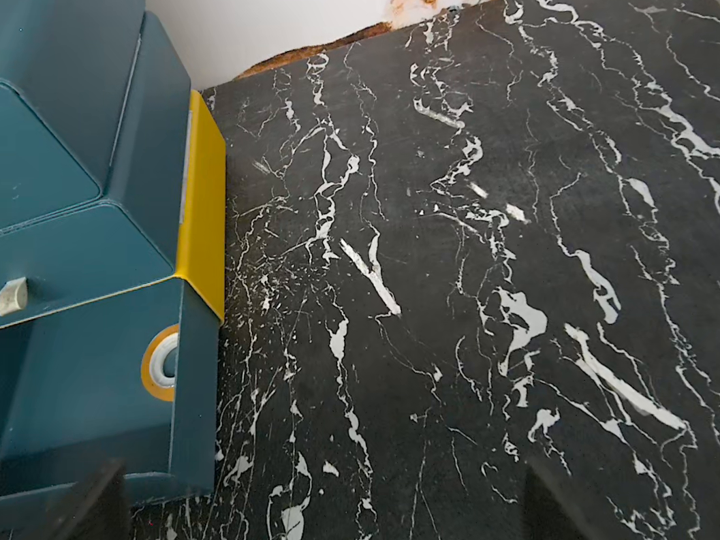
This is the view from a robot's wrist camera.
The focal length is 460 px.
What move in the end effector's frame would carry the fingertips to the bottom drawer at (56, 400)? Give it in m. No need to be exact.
Left by 0.22 meters / down by 0.19 meters / forward by 0.20 meters.

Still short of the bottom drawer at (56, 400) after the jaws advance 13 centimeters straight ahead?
Yep.

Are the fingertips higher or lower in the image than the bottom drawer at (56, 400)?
Lower.

